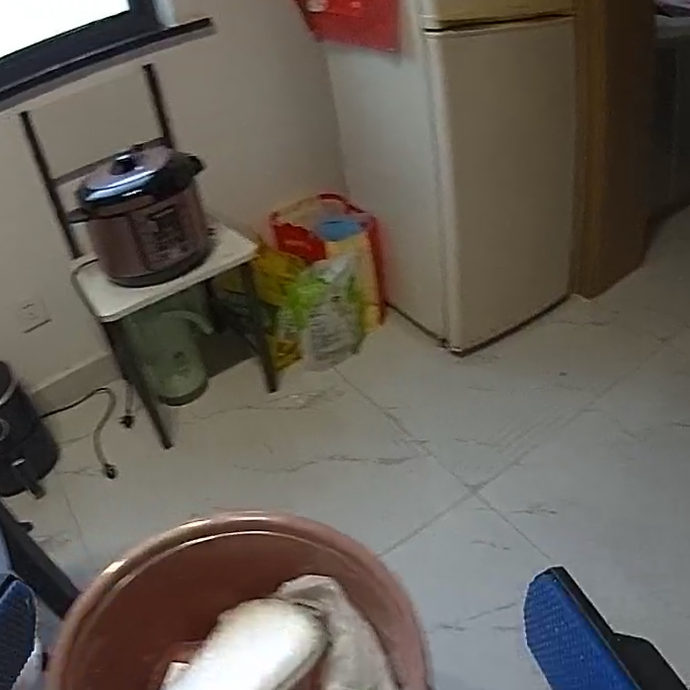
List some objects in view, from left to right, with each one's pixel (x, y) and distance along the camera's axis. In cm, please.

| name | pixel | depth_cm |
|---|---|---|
| brown electric pressure cooker | [141, 209] | 118.3 |
| clear plastic bag | [325, 309] | 157.3 |

